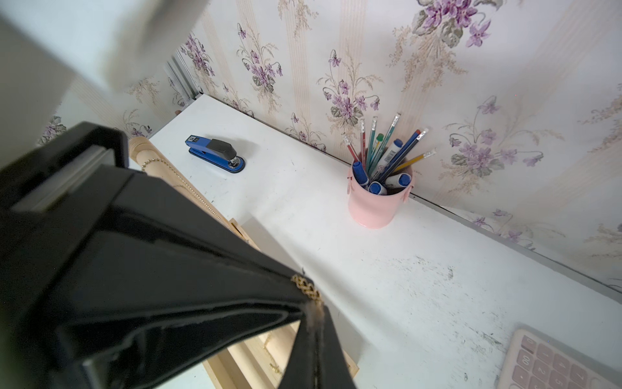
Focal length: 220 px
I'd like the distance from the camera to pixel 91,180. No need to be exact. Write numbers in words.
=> Six centimetres.
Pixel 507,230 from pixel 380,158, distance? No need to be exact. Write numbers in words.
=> Twenty-seven centimetres.
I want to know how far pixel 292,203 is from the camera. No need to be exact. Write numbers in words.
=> Forty-six centimetres.
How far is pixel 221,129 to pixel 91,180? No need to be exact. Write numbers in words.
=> Fifty-six centimetres.
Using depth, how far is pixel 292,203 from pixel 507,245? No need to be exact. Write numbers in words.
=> Forty centimetres.
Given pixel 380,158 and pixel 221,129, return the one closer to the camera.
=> Pixel 380,158.
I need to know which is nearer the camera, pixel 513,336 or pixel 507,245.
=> Pixel 513,336.
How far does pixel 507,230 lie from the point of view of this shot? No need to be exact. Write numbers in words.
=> Forty centimetres.
